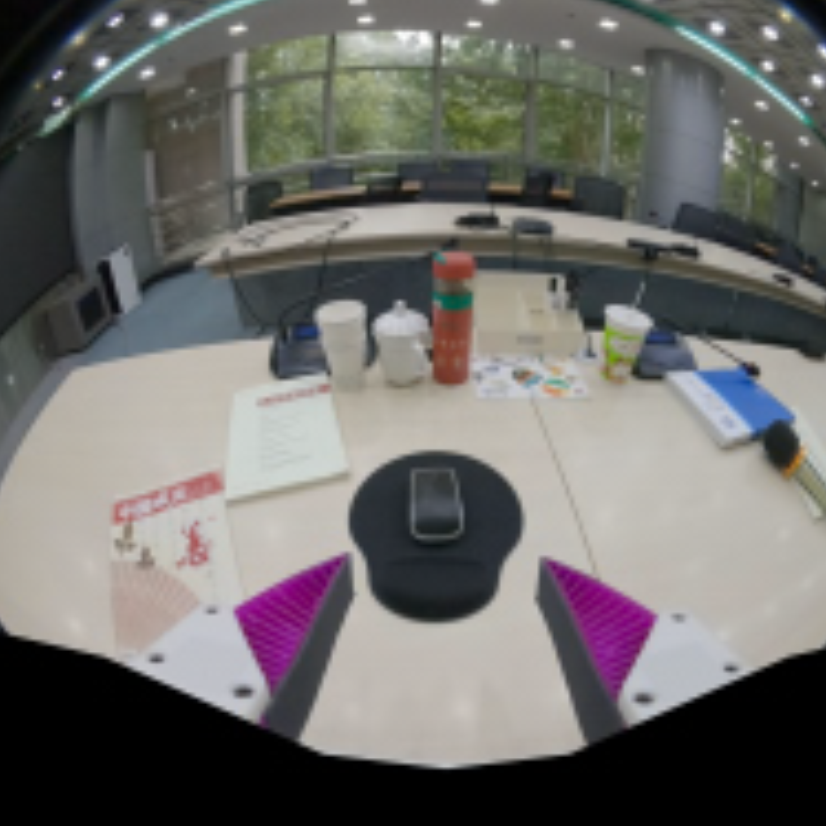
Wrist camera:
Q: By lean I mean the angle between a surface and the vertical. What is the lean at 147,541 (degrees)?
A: ~89°
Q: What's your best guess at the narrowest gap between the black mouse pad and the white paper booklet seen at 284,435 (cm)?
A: ~4 centimetres
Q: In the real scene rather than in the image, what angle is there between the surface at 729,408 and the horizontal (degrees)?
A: ~2°
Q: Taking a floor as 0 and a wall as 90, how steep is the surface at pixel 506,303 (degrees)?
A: ~37°
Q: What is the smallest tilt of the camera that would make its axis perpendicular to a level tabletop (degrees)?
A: ~51°
